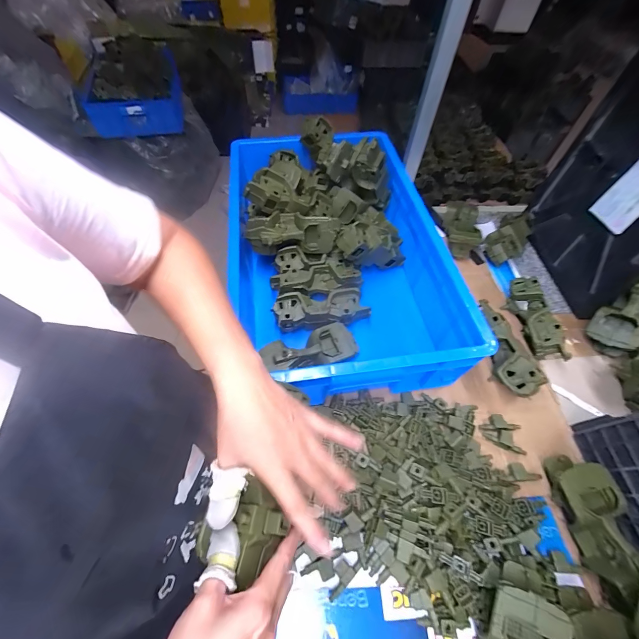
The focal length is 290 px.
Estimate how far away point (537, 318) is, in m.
0.57
